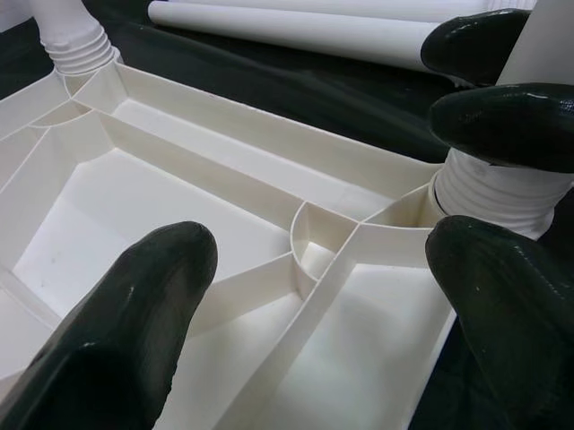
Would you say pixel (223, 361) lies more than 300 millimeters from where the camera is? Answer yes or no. No.
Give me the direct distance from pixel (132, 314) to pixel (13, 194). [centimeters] 24.0
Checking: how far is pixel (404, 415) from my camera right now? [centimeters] 14.3
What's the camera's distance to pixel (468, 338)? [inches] 3.3
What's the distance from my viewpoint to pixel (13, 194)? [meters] 0.240
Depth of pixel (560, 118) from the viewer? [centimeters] 9.6
